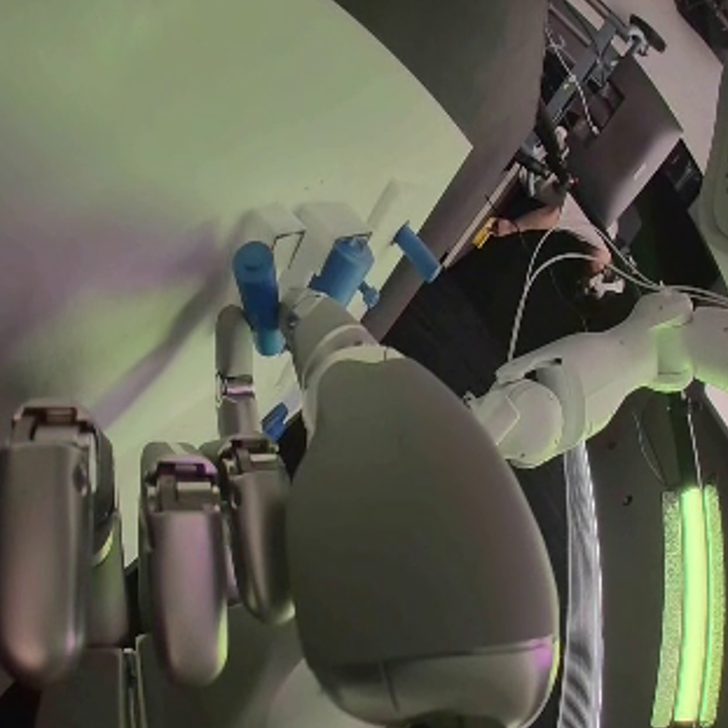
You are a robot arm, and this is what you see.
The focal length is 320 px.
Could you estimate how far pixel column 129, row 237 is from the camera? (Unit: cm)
I'd estimate 6.5 centimeters.
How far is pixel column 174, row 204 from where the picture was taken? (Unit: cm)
Estimated at 7.3 centimeters.
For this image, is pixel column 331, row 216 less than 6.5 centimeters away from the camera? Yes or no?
No
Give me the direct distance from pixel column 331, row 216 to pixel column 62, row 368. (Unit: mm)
approx 117 millimeters
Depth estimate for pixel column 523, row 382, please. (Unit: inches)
The depth is 14.1 inches.
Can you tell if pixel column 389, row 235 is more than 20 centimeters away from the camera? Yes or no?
Yes
